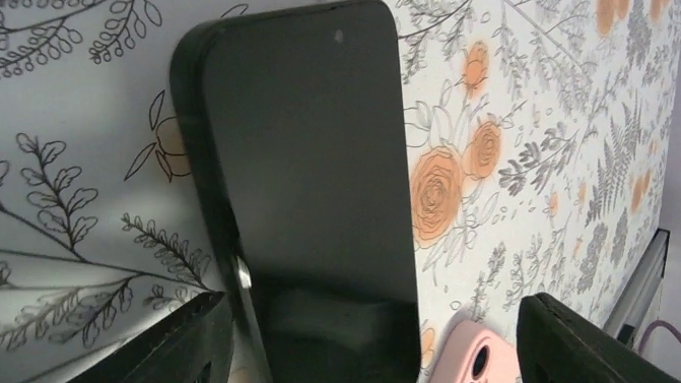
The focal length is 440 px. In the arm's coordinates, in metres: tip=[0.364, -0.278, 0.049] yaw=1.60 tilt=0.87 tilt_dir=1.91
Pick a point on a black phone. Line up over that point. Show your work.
Black phone: pixel (286, 84)
Going straight down, the gripper lands at: (297, 277)
Gap right in the image ≈ -0.001 m
Gap up in the image ≈ 0.049 m
Image right, in the arm's axes = (cos(yaw), sin(yaw)) = (cos(1.60), sin(1.60)) = (-0.029, 1.000)
Image up, in the arm's axes = (-sin(yaw), cos(yaw)) = (-1.000, -0.029)
Move = gap right · image right + gap up · image up = -0.001 · (-0.029, 1.000) + 0.049 · (-1.000, -0.029) = (-0.049, -0.002) m
Target = tip + move = (0.364, -0.278) + (-0.049, -0.002) = (0.315, -0.280) m
Distance to move = √((-0.049)² + (-0.002)²) = 0.049 m
Lined up before the move (within 0.02 m)? 0.049 ≥ 0.02, so no
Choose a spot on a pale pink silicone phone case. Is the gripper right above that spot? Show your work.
Pale pink silicone phone case: pixel (469, 336)
Going straight down, the gripper lands at: (297, 277)
Gap right in the image ≈ 0.098 m
Gap up in the image ≈ -0.068 m
Image right, in the arm's axes = (cos(yaw), sin(yaw)) = (cos(1.60), sin(1.60)) = (-0.029, 1.000)
Image up, in the arm's axes = (-sin(yaw), cos(yaw)) = (-1.000, -0.029)
Move = gap right · image right + gap up · image up = 0.098 · (-0.029, 1.000) + (-0.068) · (-1.000, -0.029) = (0.065, 0.100) m
Target = tip + move = (0.364, -0.278) + (0.065, 0.100) = (0.429, -0.178) m
Distance to move = √(0.065² + 0.100²) = 0.119 m
Lined up (within 0.02 m)? 0.119 ≥ 0.02, so no
